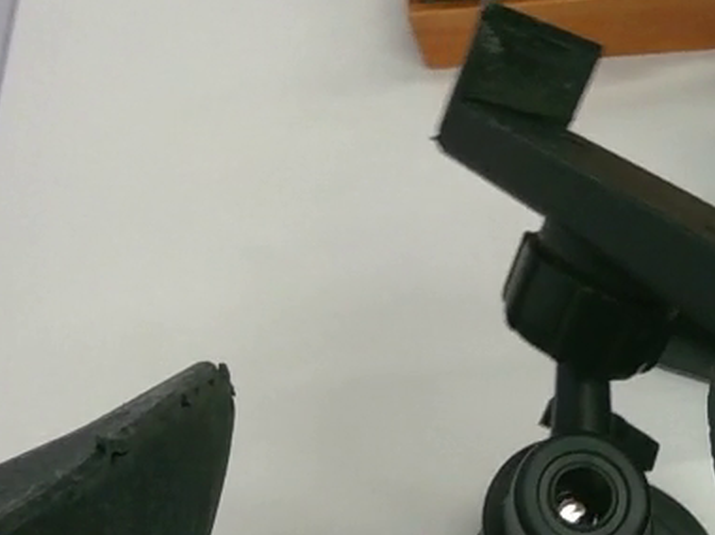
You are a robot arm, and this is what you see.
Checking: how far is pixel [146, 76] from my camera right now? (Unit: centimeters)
52.6 centimetres.
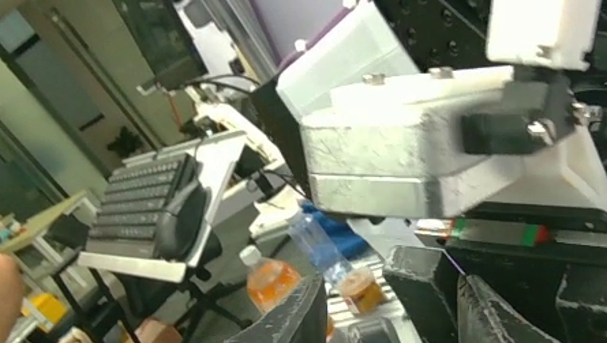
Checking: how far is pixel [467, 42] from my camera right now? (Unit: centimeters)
22.5 centimetres.
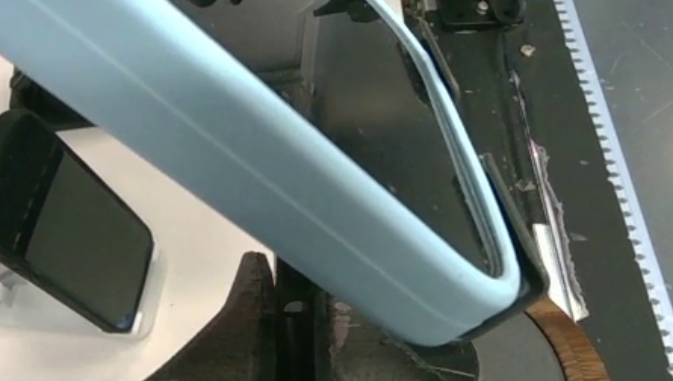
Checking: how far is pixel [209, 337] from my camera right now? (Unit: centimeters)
9.5 centimetres.
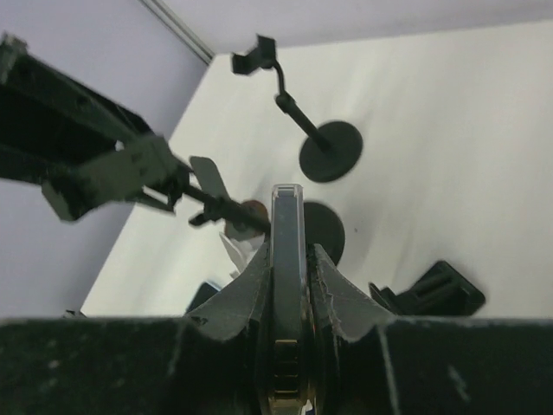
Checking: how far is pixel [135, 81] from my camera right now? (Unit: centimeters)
90.7 centimetres.
